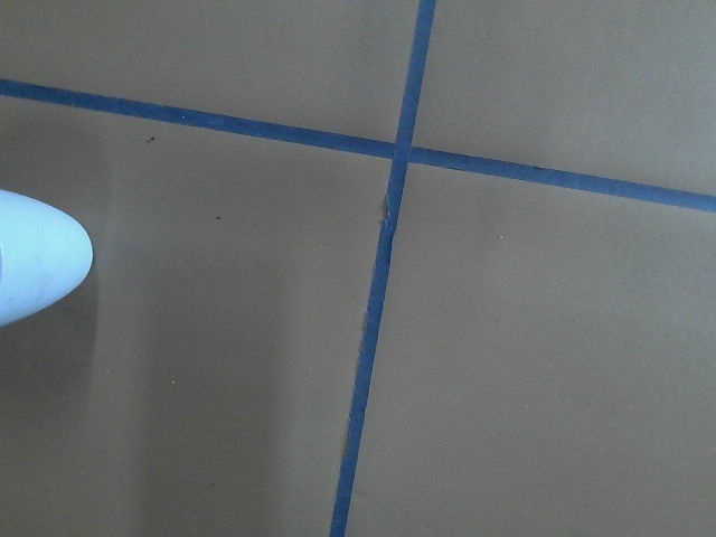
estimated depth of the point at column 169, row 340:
34.0 cm.
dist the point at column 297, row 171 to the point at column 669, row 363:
27.8 cm.
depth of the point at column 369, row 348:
34.2 cm.
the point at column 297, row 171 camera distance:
33.4 cm.
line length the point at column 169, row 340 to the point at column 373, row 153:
18.1 cm.
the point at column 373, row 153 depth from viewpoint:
33.4 cm.
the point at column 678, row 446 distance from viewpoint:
34.8 cm.
